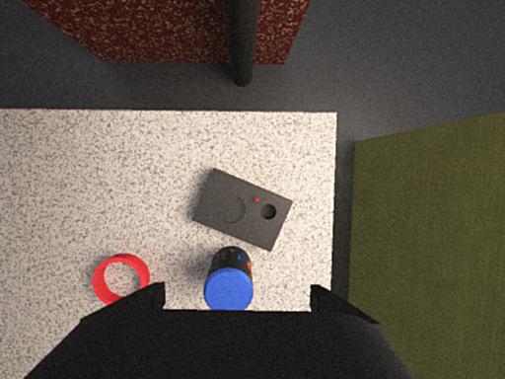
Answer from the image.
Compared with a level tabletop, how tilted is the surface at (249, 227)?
0°
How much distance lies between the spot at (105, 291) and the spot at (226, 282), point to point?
25.4 cm
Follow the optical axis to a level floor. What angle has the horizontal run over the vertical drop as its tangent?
6°
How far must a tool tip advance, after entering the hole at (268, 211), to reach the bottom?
2.1 cm
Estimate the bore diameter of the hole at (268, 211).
2.8 cm
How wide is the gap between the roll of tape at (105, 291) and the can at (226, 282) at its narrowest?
11.6 cm
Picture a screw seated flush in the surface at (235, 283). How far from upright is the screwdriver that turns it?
0°
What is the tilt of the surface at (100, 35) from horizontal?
90°
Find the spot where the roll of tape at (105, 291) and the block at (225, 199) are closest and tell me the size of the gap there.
12.7 cm
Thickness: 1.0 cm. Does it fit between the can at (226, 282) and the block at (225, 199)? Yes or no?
Yes
